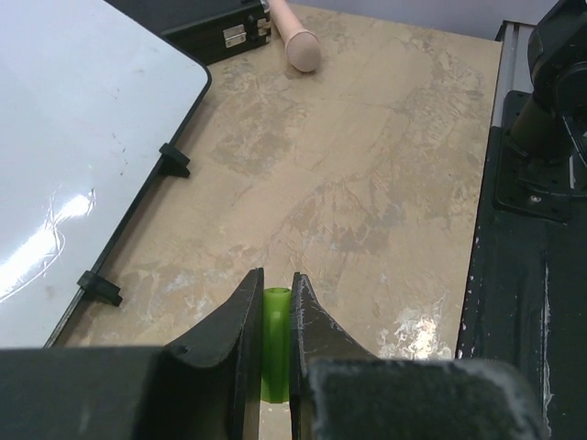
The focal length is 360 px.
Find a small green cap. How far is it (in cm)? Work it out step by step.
Pixel: (275, 344)
Opposite edges: (274, 403), (277, 287)
Size in the image = √((277 - 274)² + (403 - 287)²) = 116 px
Actual size ≈ 4.0 cm
Depth = focal length · actual size / size in the image = 360 · 4.0 / 116 = 12.4 cm
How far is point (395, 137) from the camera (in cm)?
42.5
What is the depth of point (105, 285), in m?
0.289
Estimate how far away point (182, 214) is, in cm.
36.2
